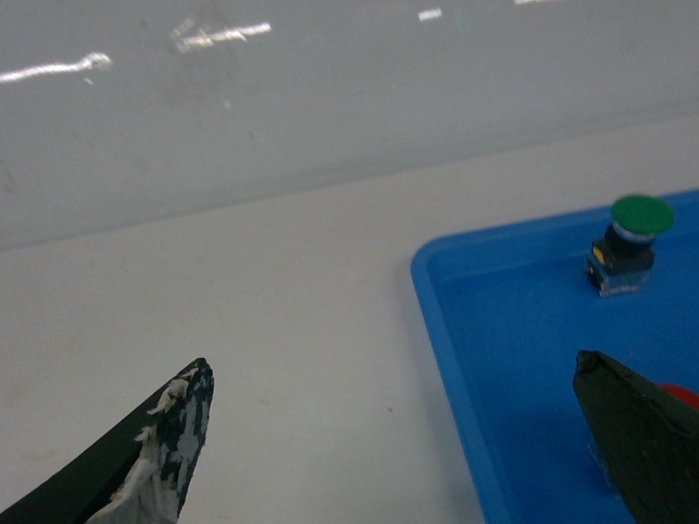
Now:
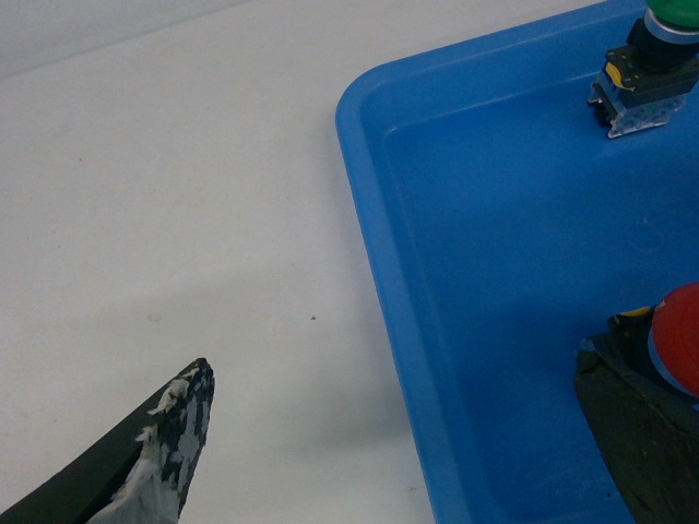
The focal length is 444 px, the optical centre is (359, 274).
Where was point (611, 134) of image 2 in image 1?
[601, 293]
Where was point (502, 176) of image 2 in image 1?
[527, 316]
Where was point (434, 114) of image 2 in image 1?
[475, 271]
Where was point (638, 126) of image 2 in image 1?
[619, 289]
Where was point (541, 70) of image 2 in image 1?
[549, 248]
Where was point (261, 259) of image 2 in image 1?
[349, 363]
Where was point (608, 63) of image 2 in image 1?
[594, 247]
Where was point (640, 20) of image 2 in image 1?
[610, 225]
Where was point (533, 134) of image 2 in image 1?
[547, 289]
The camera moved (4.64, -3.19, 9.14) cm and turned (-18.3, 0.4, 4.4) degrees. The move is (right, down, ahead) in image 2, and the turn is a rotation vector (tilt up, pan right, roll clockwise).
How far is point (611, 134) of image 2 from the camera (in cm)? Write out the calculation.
Same point in image 1: (601, 293)
Lens distortion: small
Without the rotation = (601, 293) rotated by (18.3, -0.4, -4.4) degrees = (603, 128)
Parallax in x = 603 - 611 = -8 px, too small to triangulate
Depth ≈ 23.5 cm
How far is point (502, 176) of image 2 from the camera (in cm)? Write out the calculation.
Same point in image 1: (527, 316)
Lens distortion: small
Without the rotation = (527, 316) rotated by (18.3, -0.4, -4.4) degrees = (525, 159)
Parallax in x = 525 - 502 = 23 px
Pixels from centre = 525 - 359 = 166 px
Depth = (focal length * move right - pixels from centre * move ahead) / parallax = (444 * 4.64 - 166 * 9.14) / 23 = (2060.16 - 1517.24) / 23 = 542.92 / 23 = 23.6 cm
